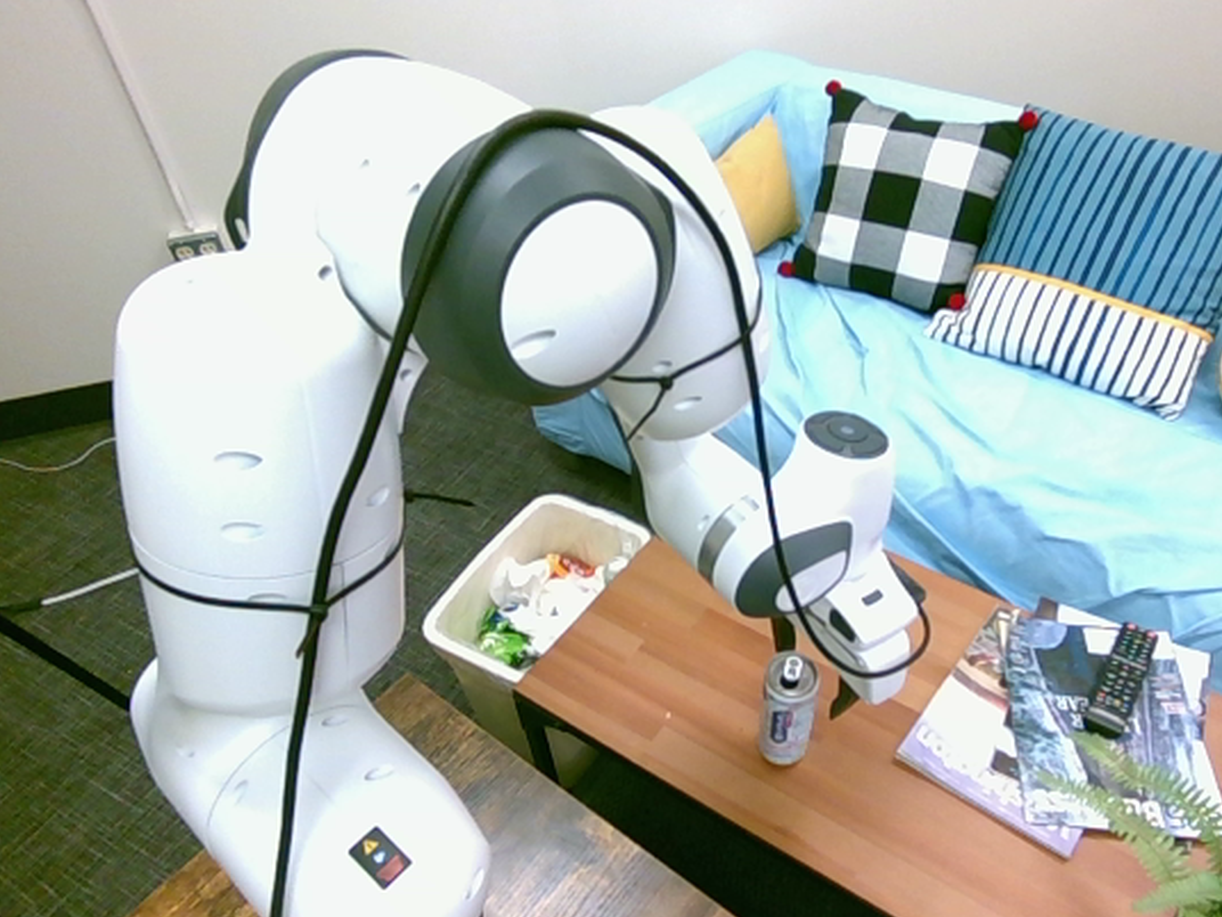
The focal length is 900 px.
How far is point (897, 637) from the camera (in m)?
0.79
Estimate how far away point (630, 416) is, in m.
0.53
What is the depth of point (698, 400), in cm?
49.9
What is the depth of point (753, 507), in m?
0.69
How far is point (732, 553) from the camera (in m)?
0.69
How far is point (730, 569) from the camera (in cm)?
68.7
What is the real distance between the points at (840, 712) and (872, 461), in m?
0.32
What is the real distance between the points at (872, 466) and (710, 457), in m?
0.13
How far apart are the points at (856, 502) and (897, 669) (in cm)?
18.1
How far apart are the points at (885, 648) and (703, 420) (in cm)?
35.4
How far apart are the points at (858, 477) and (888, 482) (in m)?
0.04
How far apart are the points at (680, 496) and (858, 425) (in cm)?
15.1
